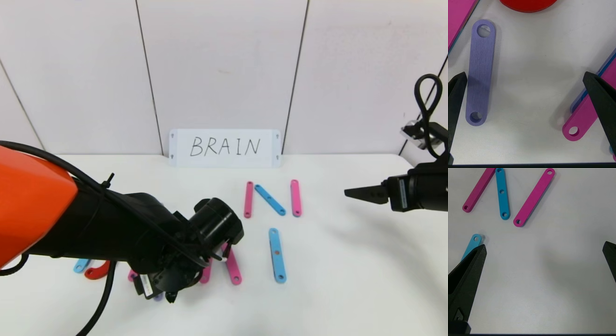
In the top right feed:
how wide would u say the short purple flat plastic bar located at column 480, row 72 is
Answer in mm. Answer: 19 millimetres
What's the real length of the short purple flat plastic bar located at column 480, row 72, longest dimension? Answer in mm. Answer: 88 millimetres
